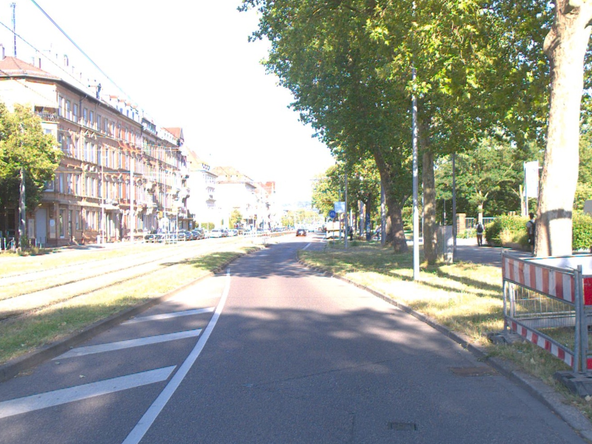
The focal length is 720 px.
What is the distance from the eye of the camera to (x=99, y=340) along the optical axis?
10881 millimetres

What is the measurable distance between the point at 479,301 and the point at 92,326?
6.75m

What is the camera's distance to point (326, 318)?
1367 cm

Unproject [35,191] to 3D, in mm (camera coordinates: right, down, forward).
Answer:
(-22896, -2558, 64335)

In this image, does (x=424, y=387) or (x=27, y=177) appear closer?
(x=424, y=387)

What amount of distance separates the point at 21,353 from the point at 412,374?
4.66 meters

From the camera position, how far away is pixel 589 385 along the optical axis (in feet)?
21.0

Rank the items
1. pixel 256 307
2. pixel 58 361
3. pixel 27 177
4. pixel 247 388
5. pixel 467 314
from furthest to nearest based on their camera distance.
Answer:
pixel 27 177 > pixel 256 307 > pixel 467 314 > pixel 58 361 > pixel 247 388

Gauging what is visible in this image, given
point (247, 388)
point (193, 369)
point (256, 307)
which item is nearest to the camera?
point (247, 388)

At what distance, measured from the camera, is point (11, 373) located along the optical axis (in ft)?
25.1

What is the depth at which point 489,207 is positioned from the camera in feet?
243

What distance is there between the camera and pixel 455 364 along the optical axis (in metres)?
8.59

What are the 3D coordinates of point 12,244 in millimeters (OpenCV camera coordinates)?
(-24176, 1818, 62409)

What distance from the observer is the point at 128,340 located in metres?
10.9

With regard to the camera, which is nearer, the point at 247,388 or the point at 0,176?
the point at 247,388

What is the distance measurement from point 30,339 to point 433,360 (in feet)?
18.5

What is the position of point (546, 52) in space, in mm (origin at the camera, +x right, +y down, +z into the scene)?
(4590, -2948, 13196)

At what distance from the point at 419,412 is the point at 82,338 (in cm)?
563

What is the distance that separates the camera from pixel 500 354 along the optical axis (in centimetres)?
857

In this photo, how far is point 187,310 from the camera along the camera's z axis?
15.3 metres

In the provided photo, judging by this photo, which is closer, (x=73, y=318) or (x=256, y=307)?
(x=73, y=318)

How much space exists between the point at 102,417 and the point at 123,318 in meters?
6.69

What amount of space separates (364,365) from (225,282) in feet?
53.3
